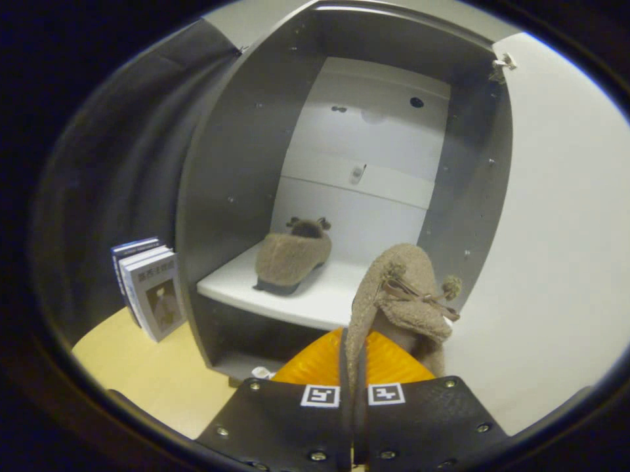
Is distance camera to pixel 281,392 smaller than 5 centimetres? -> no
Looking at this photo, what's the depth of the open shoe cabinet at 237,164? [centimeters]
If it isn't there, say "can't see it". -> 28.0 centimetres
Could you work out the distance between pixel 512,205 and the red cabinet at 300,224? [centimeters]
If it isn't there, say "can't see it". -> can't see it
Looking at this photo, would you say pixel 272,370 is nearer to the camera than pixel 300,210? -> yes
